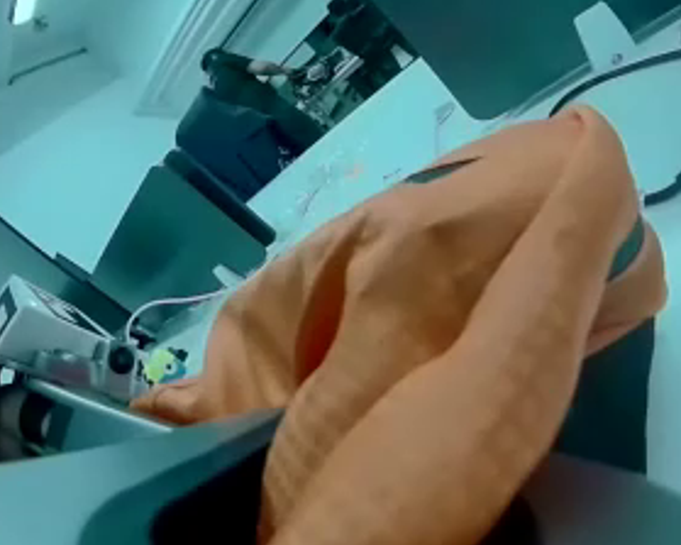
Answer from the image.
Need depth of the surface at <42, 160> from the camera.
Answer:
Somewhere near 2615 mm.
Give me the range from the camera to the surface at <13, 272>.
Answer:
It's 659 mm away.
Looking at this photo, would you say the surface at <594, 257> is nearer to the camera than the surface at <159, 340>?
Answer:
Yes.
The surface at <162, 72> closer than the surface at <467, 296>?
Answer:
No.
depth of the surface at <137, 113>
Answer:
3378 mm or so.
